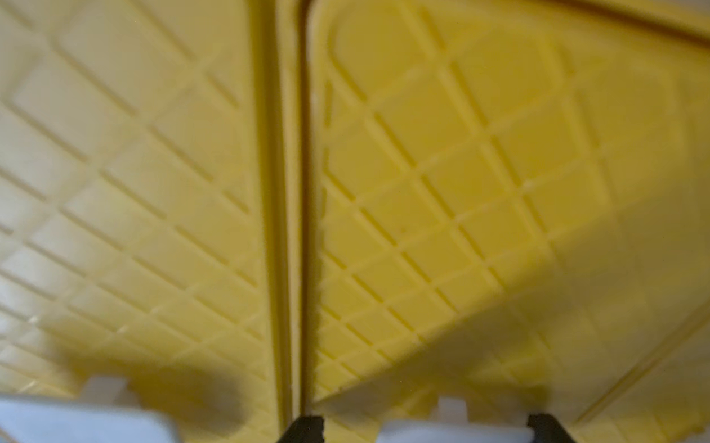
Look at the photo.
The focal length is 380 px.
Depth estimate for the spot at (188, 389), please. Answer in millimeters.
87 mm.
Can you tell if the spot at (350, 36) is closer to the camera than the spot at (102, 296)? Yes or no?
Yes.
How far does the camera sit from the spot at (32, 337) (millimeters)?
79 mm.
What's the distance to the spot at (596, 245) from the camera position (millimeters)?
51 mm.
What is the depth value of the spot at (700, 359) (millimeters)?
65 mm.
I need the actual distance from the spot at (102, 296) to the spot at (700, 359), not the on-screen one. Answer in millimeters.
111 mm.
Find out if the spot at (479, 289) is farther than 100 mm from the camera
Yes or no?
No.
